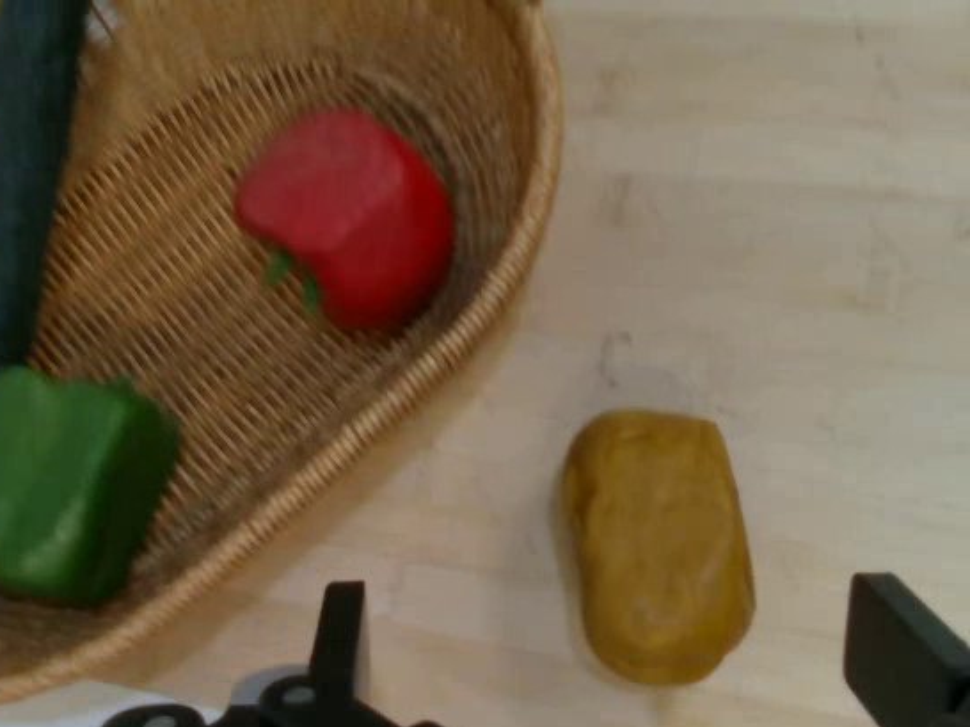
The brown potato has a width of 5 cm.
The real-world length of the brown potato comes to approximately 9 cm.
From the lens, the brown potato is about 33 cm away.
